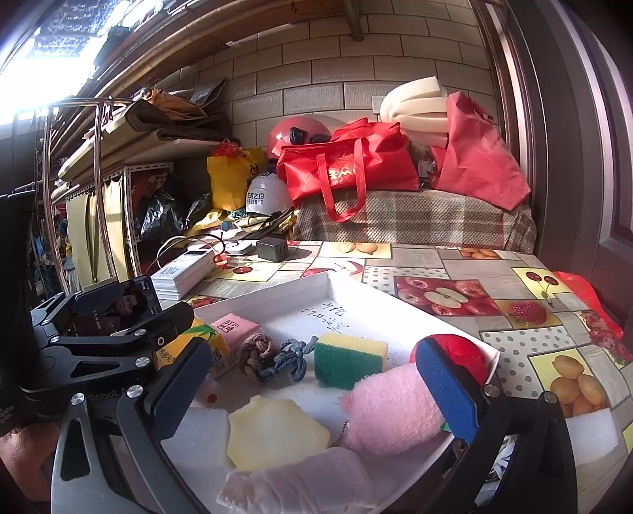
Query: What's the z-distance of the point at (253, 249) from the camera?
A. 306 mm
B. 577 mm
C. 162 mm
Result: B
Query: Please compare the point at (502, 165) and the point at (327, 463) and say which is nearer to the camera.
A. the point at (502, 165)
B. the point at (327, 463)
Result: B
Query: Please tell me the depth of the point at (200, 419) as seen from the camera.
A. 227 mm
B. 52 mm
C. 85 mm
D. 139 mm
Result: D
Query: is the point at (214, 384) nearer to camera compared to the point at (489, 331)
A. Yes
B. No
Result: A
Query: Find the distance between the point at (221, 129) and the point at (489, 331).
A. 584 mm
B. 1191 mm
C. 2430 mm
Result: B
Query: Say whether the point at (221, 129) is located less than 390 mm from the camera that shot this.
A. Yes
B. No
Result: B
